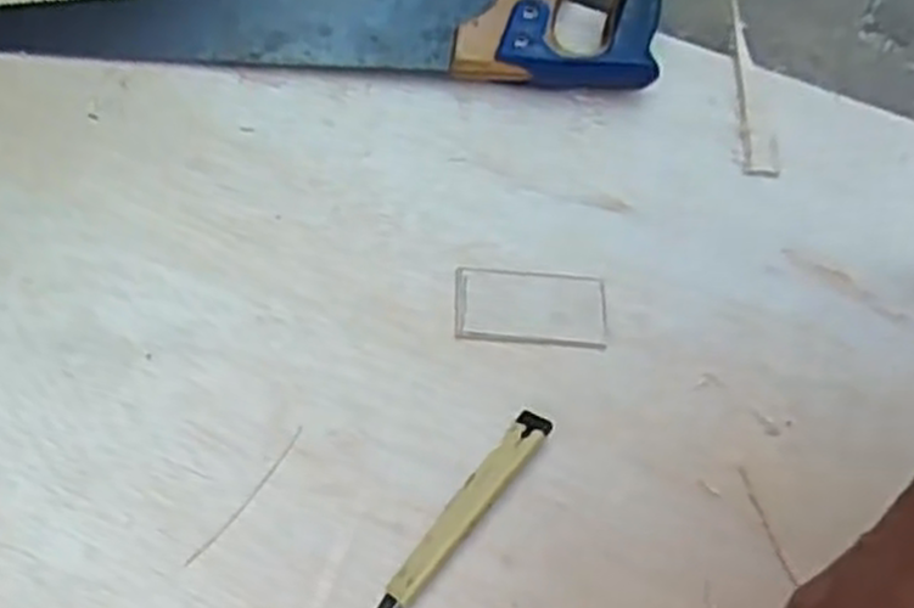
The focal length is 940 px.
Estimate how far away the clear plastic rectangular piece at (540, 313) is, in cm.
55.5
